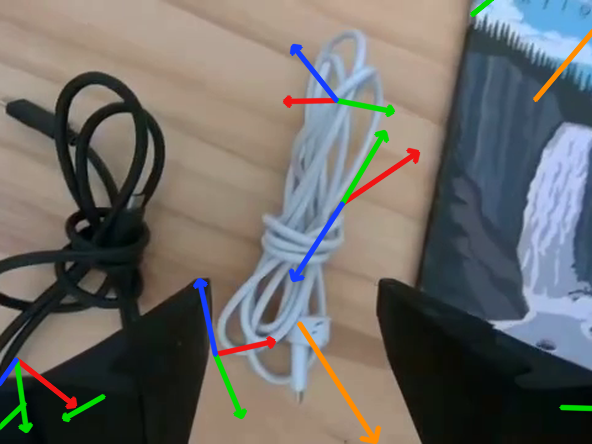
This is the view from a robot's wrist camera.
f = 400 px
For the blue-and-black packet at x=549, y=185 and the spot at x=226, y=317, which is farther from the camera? The more distant is the blue-and-black packet at x=549, y=185.
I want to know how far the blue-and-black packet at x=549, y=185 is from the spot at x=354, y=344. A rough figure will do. They're about 14 cm apart.
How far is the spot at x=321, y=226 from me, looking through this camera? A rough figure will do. Roughly 20 cm.
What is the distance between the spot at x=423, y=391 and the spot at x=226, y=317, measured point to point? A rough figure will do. It's about 14 cm.
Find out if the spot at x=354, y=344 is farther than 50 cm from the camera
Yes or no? No
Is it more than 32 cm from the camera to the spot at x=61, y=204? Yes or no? No
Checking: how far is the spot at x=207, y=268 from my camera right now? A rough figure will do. It's roughly 21 cm from the lens.
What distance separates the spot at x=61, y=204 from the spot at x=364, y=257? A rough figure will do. Approximately 17 cm.
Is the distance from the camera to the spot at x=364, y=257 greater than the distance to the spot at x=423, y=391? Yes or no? Yes
